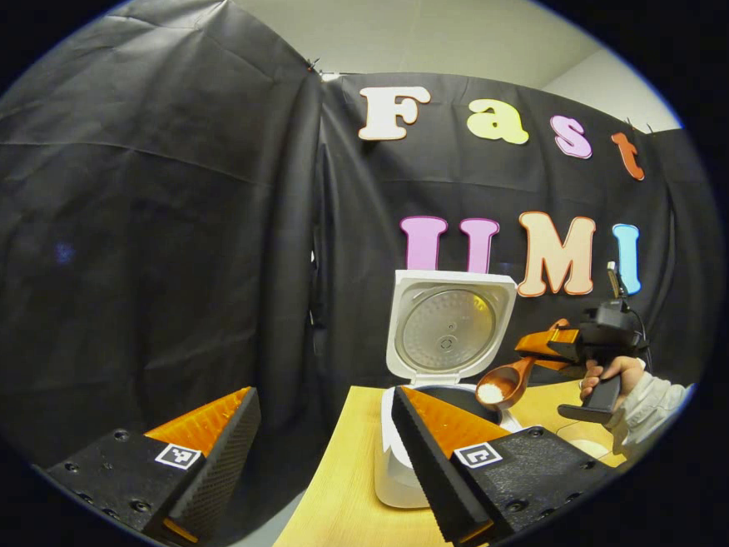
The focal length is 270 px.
Q1. Work out how far the spot at pixel (208,126) is from the camera's viewpoint.
[a] 8.0 in
[b] 14.3 in
A1. [b]

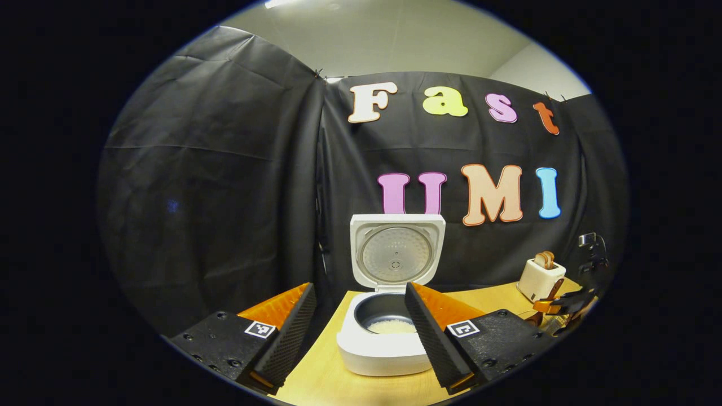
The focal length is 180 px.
Q2. Work out how far the spot at pixel (409,234) is from the camera's viewpoint.
[a] 76.4 in
[b] 160.1 in
[c] 17.4 in
[d] 36.4 in
A2. [c]

